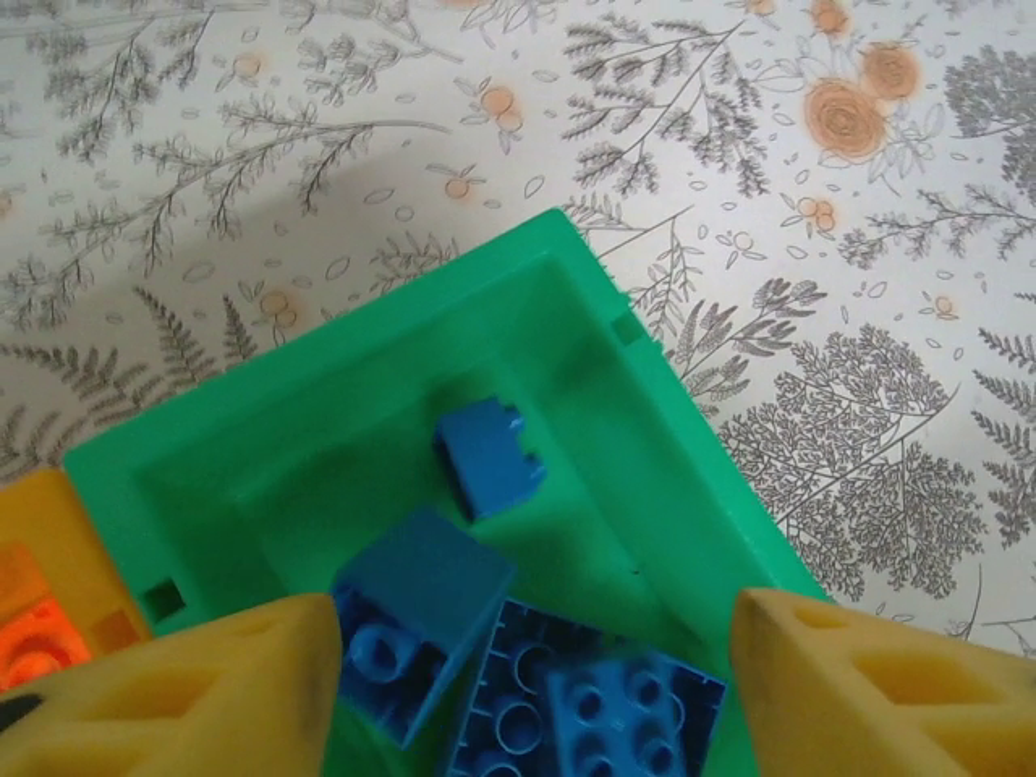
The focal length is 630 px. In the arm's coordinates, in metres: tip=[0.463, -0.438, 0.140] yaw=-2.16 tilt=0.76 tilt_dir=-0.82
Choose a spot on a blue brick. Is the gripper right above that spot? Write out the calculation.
Blue brick: at (418, 598)
Spot straight below the gripper: (479, 602)
Error right in the picture ≈ -0.014 m
Error up in the picture ≈ 0.001 m
Picture right, in the arm's axes = (cos(yaw), sin(yaw)) = (cos(-2.16), sin(-2.16)) = (-0.556, -0.831)
Picture up, in the arm's axes = (-sin(yaw), cos(yaw)) = (0.831, -0.556)
Move = error right × picture right + error up × picture up = -0.014 × (-0.556, -0.831) + 0.001 × (0.831, -0.556) = (0.009, 0.011) m
Goal = tip + move = (0.463, -0.438) + (0.009, 0.011) = (0.472, -0.427) m
Distance to move = √(0.009² + 0.011²) = 0.014 m
Lined up (within 0.02 m)? 0.014 < 0.02, so yes
